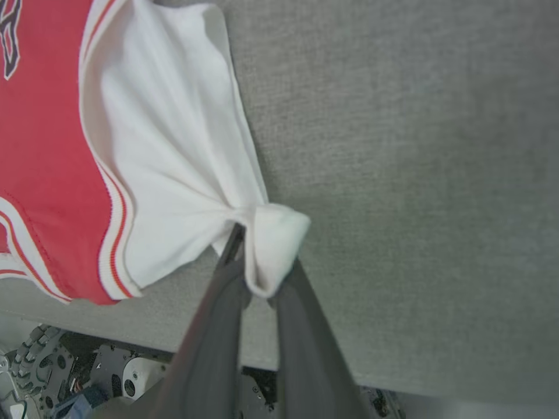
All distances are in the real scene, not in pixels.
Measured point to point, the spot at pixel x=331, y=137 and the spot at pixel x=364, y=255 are 2 in apart.
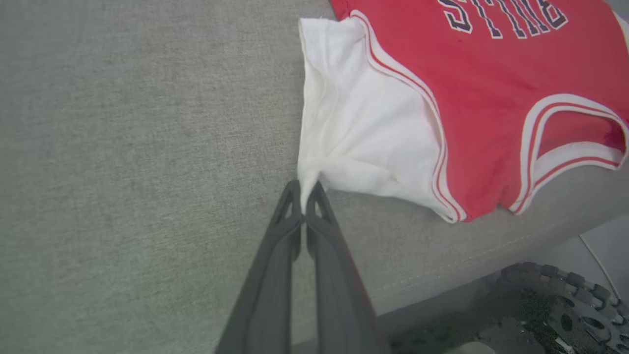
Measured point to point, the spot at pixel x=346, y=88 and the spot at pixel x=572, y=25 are 12 in apart.
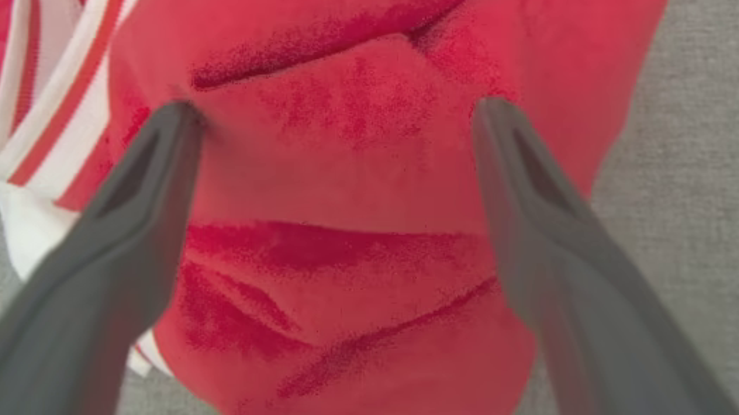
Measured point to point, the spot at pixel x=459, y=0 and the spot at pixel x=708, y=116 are 3 in apart.
